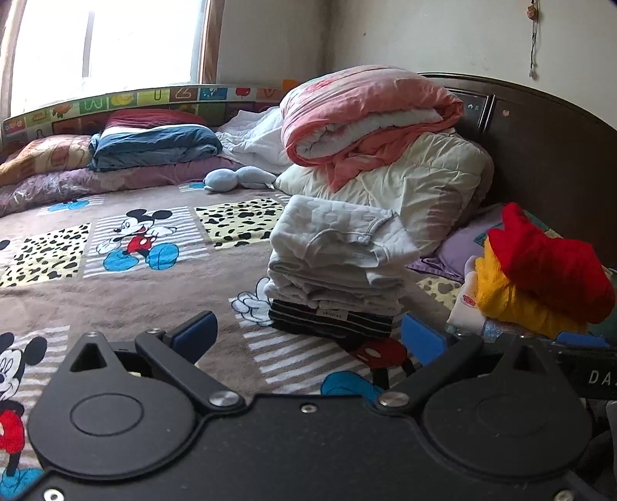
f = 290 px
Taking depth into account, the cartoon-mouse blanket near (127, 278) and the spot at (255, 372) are 0.328 m apart.
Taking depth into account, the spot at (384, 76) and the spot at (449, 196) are 0.430 m apart.
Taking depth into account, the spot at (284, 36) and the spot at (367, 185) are 1.305 m apart.
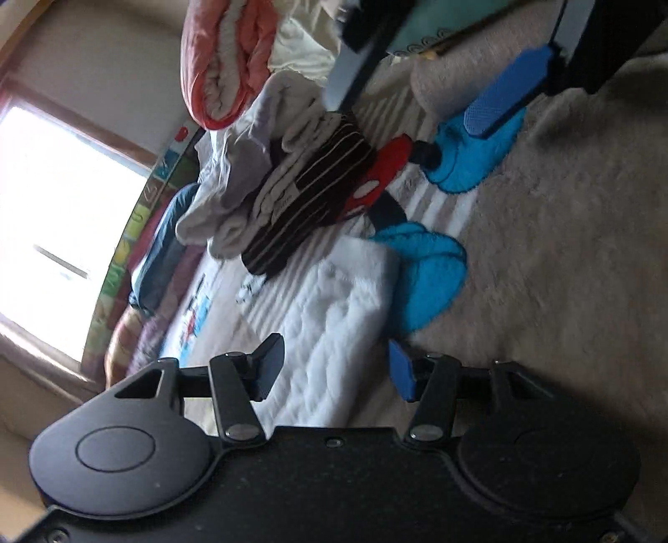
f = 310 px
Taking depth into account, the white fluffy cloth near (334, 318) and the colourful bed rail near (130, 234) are 1.578 m apart.
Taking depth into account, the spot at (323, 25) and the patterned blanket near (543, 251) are 0.533 m apart.
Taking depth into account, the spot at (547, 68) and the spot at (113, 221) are 1.858 m apart.
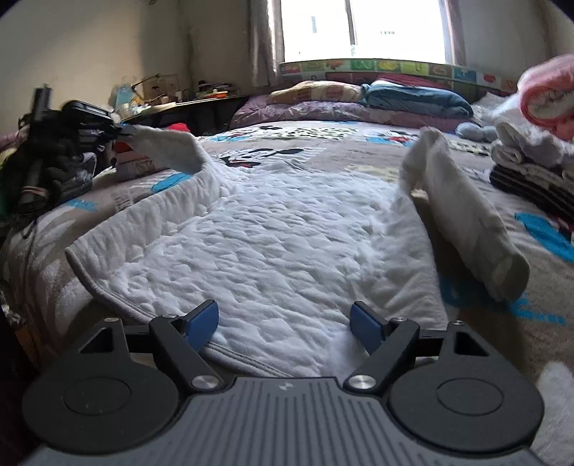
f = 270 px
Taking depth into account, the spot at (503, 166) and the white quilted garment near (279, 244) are 0.421 m apart.
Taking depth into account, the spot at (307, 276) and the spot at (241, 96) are 1.957 m apart.
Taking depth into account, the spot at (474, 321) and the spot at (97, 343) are 0.190 m apart.
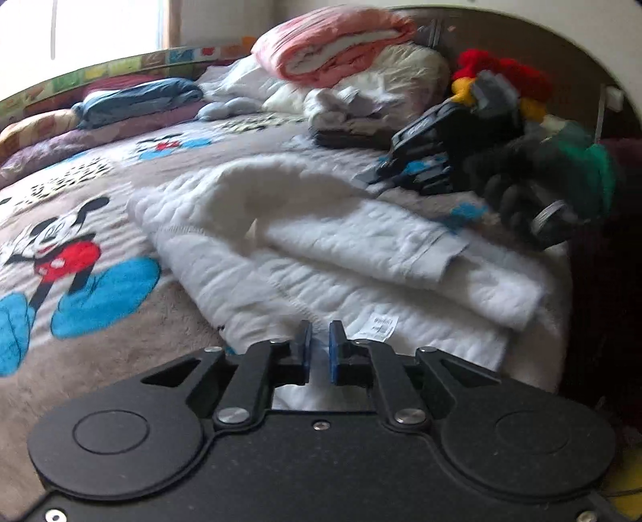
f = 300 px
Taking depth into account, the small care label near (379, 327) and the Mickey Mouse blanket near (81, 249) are 0.293 m apart.
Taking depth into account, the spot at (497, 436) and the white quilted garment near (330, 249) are 0.167 m apart.
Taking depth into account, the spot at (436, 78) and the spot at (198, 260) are 0.999 m apart.
